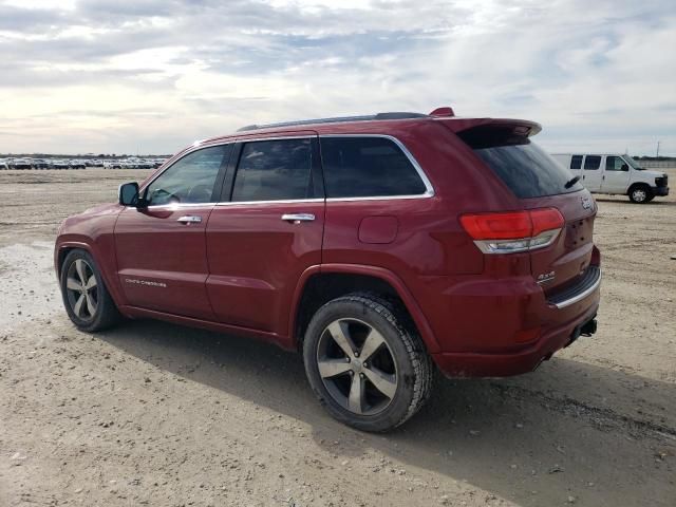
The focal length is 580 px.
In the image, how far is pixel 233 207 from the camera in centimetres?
409

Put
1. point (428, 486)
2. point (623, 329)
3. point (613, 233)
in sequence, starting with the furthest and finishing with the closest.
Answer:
1. point (613, 233)
2. point (623, 329)
3. point (428, 486)

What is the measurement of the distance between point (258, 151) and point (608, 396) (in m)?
2.97

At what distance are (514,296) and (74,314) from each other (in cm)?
423

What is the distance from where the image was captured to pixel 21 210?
17.1 meters

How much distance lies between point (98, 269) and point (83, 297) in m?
0.41

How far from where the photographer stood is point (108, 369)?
452cm

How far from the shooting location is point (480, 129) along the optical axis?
3.34m

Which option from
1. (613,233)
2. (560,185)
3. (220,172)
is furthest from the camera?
(613,233)

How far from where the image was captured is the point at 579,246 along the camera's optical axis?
353 centimetres

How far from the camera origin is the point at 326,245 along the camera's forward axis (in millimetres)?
3484

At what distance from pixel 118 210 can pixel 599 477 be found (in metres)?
4.14

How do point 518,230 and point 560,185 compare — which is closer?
point 518,230

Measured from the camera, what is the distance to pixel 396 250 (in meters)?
3.22

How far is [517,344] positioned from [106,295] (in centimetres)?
375

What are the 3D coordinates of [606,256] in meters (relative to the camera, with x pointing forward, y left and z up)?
(9.07, -4.23, -0.04)

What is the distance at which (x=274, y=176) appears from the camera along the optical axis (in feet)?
13.0

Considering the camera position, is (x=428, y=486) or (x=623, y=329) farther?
(x=623, y=329)

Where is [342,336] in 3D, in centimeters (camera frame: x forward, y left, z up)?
(351, -3, -51)

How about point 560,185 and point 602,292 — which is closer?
point 560,185

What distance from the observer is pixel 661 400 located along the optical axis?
3842 millimetres

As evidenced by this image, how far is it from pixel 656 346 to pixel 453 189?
114 inches

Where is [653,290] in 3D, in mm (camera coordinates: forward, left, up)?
(6762, -3702, -440)
